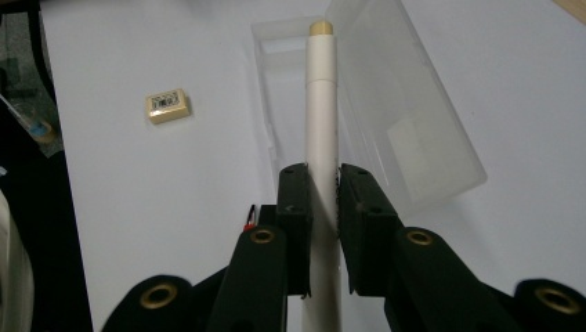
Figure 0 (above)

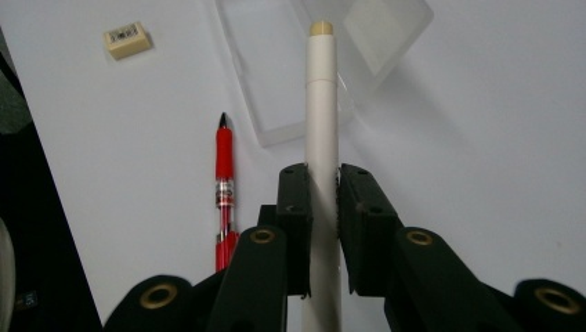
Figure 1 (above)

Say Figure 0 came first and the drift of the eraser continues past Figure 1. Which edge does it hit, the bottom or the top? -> The top.
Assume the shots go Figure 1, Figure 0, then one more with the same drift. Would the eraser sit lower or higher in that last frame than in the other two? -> Lower.
